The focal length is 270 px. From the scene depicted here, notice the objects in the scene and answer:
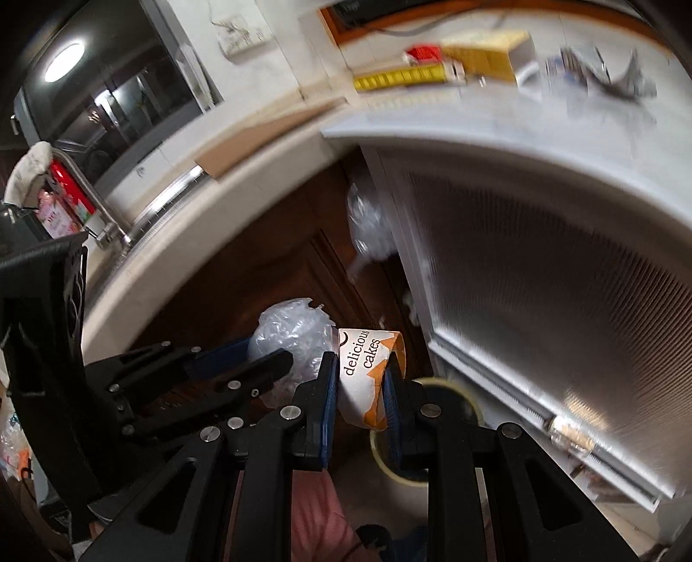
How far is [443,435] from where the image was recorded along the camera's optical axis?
63mm

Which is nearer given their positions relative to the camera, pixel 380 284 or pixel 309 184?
pixel 309 184

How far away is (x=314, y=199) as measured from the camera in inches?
10.83

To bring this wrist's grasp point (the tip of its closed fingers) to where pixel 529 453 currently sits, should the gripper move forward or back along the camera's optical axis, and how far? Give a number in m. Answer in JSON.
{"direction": "back", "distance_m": 0.077}

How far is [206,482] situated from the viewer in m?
0.04

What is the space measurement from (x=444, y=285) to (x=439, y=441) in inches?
12.24

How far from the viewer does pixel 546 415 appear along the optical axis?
297 millimetres

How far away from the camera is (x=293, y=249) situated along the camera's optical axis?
291 mm

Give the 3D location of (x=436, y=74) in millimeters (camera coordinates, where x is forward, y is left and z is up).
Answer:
(239, -101, 276)

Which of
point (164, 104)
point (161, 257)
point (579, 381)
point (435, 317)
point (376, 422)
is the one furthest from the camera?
point (164, 104)

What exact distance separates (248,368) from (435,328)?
376 millimetres

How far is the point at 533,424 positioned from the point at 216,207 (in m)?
0.50

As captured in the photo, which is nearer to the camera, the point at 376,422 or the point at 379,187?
the point at 376,422

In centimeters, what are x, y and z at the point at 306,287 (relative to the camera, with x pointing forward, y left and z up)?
(32.9, 6.1, 0.9)

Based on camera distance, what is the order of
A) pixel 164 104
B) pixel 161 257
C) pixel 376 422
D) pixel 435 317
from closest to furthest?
pixel 376 422, pixel 161 257, pixel 435 317, pixel 164 104

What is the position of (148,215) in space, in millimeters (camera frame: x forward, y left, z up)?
(537, 557, 214)

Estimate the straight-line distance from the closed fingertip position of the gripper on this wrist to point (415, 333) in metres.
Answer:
0.47

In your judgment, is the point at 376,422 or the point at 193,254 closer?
the point at 376,422

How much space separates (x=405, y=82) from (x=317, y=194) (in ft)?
0.68

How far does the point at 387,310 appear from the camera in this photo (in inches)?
18.39

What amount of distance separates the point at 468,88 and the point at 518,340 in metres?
0.32

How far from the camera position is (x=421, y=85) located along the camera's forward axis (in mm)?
272

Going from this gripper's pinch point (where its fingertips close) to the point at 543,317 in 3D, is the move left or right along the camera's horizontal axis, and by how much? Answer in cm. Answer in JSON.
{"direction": "right", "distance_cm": 20.0}

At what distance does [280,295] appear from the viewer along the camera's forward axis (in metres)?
0.31

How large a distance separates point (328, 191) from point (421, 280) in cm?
17.4

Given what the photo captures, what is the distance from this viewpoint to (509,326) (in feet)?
0.97

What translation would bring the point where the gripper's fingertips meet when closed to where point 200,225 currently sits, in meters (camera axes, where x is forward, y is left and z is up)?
(0.066, 0.134, 0.095)
